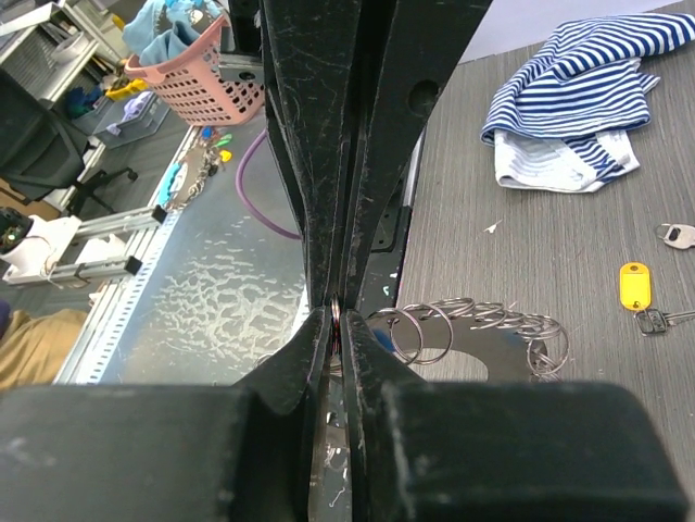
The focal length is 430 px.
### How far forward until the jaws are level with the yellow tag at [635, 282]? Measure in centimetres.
About 14.8 cm

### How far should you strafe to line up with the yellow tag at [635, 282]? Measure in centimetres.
Right by 26.4 cm

